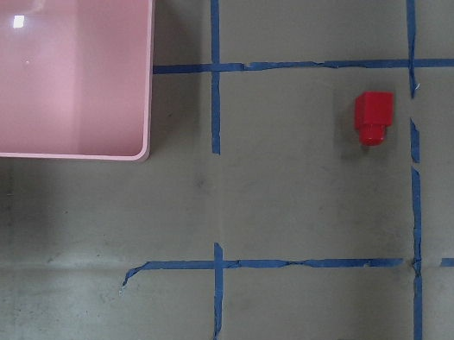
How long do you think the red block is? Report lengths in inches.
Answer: 2.4 in
